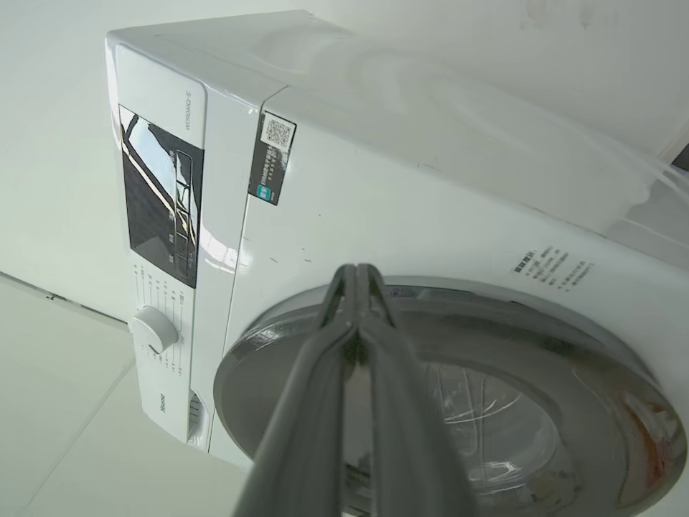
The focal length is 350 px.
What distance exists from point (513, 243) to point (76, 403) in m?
1.358

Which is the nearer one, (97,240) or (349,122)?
(349,122)

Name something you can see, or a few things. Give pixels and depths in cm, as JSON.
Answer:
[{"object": "control dial", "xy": [154, 329], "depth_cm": 39.9}]

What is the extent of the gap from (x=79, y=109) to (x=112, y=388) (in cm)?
85.9

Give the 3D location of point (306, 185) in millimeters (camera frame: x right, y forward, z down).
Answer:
(-27, 252, -52)

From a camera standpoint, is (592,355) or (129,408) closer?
(592,355)

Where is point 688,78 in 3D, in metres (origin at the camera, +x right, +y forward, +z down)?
(0.651, 0.626, -0.341)

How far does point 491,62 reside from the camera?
0.682 meters

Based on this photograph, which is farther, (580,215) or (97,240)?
(97,240)

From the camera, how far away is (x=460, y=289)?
0.897 ft

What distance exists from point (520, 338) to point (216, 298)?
0.898ft

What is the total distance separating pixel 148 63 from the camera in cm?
23.6

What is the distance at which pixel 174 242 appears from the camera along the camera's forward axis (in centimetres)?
32.8

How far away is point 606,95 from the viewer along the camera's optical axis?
0.673 meters

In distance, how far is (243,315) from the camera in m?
0.357

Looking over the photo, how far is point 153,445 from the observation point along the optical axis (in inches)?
42.25

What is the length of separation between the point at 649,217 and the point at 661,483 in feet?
0.829

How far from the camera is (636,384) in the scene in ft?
0.809
